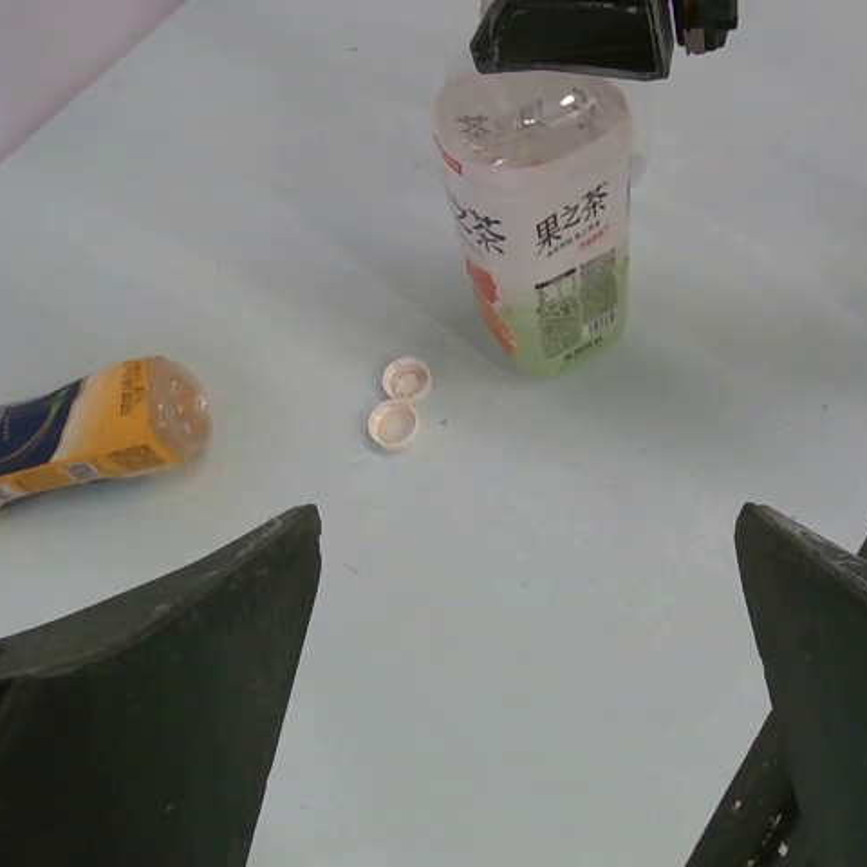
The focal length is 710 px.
**Taking error as where the robot ended minus where it should be, in image x increasing rightward: if it should be at the bottle seen at (130, 419) but ended at the white cap seen at (392, 425), is the error negative or positive?**
positive

**Which side of the bottle seen at (130, 419) do I nudge, left or right, so it ends up farther from the middle of the image?**
right

